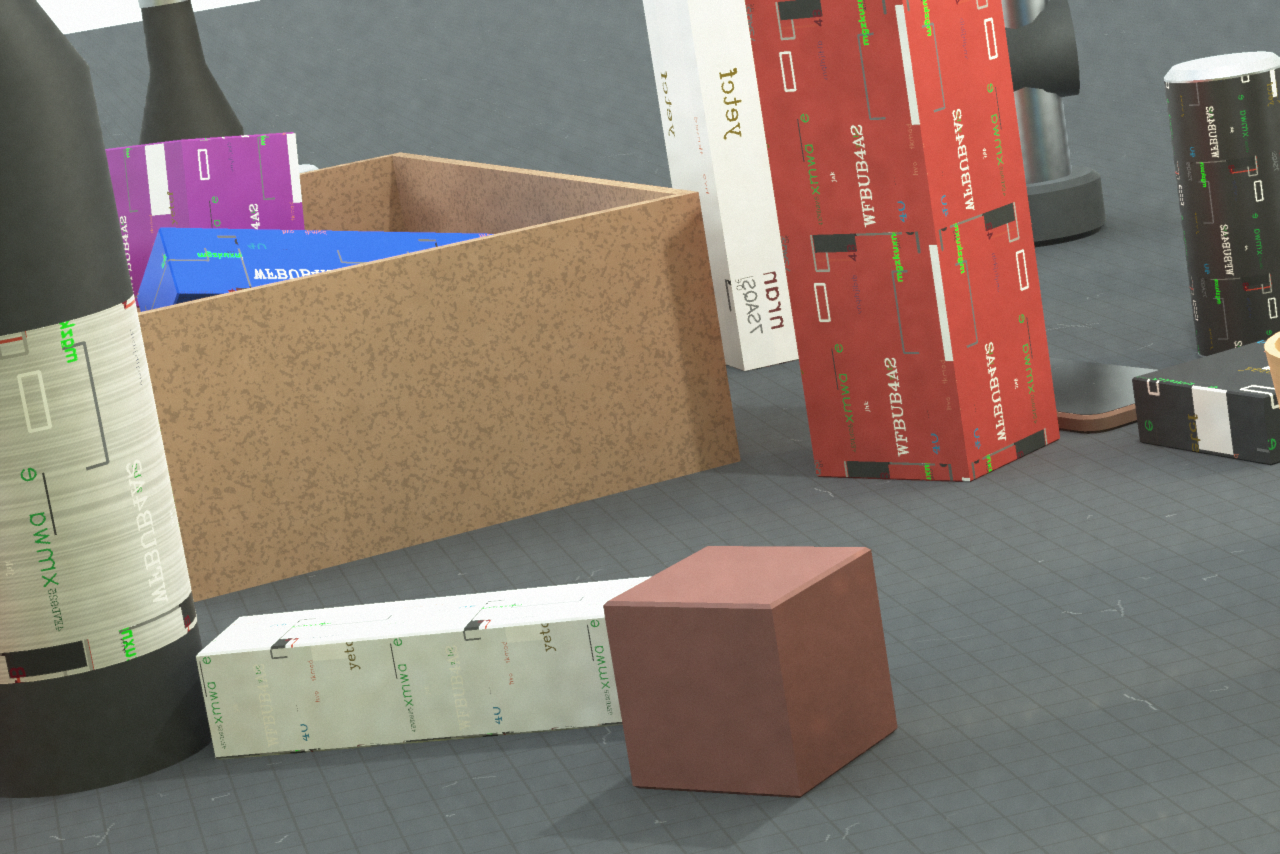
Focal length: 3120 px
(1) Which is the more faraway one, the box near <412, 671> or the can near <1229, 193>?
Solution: The can.
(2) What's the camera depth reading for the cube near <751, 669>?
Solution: 0.91 m.
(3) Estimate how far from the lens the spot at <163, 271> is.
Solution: 1.35 m.
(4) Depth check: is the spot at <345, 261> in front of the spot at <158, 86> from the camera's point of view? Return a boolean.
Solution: True
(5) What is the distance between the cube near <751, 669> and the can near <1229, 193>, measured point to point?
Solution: 0.54 m.
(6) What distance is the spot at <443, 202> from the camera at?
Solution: 1.62 m.
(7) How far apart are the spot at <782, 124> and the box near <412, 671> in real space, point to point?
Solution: 0.35 m.
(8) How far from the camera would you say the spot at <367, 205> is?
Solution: 1.67 m.
